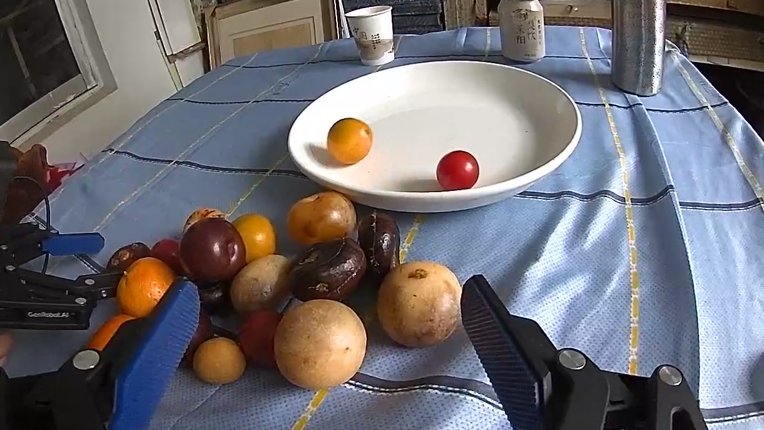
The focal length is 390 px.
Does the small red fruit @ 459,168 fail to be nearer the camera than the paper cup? no
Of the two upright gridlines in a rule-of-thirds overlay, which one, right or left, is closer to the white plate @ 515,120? right
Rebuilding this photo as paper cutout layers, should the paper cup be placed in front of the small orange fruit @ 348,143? no
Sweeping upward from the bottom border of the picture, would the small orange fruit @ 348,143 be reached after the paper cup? no
